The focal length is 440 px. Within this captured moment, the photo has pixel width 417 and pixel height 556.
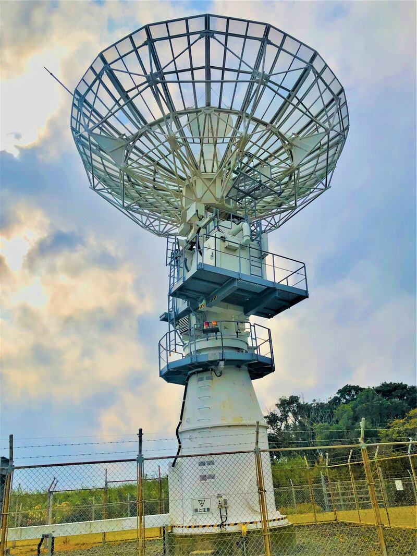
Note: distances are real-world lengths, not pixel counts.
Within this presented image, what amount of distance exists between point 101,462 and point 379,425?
128ft

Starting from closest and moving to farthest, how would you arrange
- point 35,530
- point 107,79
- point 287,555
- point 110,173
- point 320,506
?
point 35,530 < point 287,555 < point 107,79 < point 110,173 < point 320,506

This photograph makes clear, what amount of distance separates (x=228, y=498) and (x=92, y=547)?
15.7 feet

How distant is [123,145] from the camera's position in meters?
16.7

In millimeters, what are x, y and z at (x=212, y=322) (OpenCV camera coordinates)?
(146, 1647, 16469)

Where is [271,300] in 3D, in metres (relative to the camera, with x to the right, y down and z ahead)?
(2.28, 0.80, 15.98)

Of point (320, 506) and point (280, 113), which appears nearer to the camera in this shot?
point (280, 113)

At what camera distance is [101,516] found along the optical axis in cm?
2094

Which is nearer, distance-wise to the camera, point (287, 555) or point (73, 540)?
point (287, 555)

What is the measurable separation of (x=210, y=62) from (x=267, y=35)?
1.98 m

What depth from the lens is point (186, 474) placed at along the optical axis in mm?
14828

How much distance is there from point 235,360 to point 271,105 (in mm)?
9512

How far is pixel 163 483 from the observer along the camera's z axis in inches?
889

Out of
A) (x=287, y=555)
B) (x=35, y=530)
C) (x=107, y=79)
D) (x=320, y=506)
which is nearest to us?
(x=35, y=530)

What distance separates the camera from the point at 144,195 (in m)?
17.9

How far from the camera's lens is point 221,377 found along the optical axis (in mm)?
15797

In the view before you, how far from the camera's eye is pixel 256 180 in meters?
16.8

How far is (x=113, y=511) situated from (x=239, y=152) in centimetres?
1808

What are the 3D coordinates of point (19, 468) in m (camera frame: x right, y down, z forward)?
(-3.15, 3.16, 7.32)

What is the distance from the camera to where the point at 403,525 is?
13117mm

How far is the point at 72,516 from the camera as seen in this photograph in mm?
19641

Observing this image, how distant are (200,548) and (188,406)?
4.53 m

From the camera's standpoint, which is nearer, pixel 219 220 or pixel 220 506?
pixel 220 506
